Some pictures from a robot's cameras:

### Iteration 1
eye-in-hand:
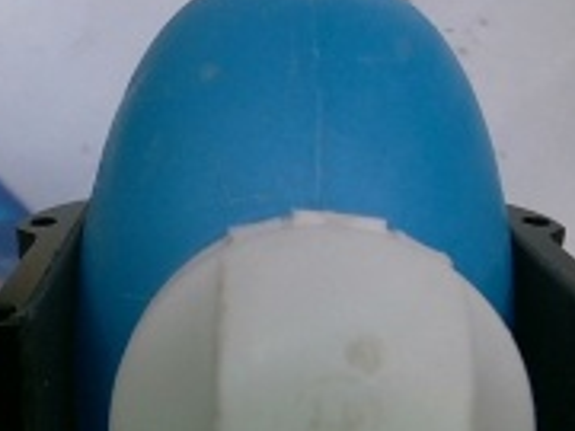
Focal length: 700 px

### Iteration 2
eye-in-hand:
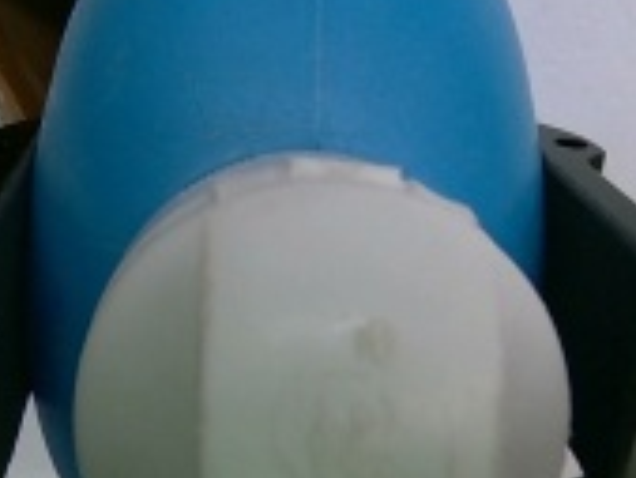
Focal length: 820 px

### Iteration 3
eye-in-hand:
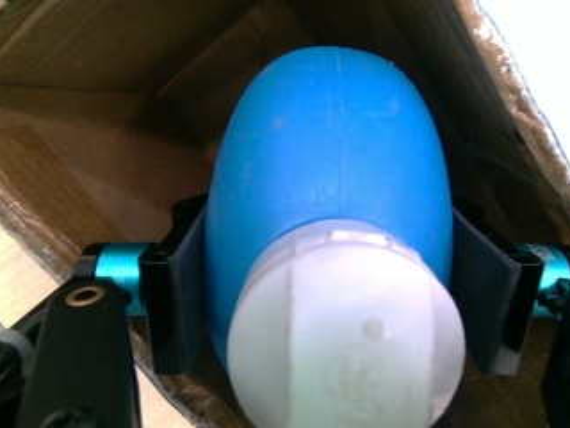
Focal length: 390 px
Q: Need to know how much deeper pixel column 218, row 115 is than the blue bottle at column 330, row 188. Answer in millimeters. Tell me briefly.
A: Close to 166 millimetres.
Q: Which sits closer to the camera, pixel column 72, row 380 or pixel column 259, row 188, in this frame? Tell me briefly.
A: Pixel column 72, row 380.
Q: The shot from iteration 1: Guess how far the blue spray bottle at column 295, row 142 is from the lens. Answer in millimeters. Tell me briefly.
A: Approximately 82 millimetres.
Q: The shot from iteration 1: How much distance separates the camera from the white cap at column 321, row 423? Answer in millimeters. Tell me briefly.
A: 56 millimetres, roughly.
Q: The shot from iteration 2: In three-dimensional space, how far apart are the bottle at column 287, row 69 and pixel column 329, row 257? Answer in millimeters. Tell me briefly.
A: Somewhere around 25 millimetres.
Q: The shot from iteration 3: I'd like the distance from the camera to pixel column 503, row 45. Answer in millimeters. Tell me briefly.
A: Around 70 millimetres.
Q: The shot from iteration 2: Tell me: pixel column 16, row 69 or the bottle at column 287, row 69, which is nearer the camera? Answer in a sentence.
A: The bottle at column 287, row 69 is the nearer one.
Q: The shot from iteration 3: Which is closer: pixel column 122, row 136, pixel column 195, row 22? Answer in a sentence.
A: Pixel column 122, row 136 sits closer.
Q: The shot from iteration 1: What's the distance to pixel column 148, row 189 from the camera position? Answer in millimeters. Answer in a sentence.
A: It's about 85 millimetres away.
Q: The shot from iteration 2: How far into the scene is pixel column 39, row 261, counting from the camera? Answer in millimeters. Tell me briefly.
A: About 88 millimetres from the camera.
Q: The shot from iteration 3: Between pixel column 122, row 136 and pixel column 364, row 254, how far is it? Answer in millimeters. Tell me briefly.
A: About 124 millimetres, straight-line.
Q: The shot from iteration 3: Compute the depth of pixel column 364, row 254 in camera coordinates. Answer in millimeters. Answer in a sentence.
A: The depth is 60 millimetres.
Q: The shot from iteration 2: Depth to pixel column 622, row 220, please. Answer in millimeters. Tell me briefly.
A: Around 87 millimetres.
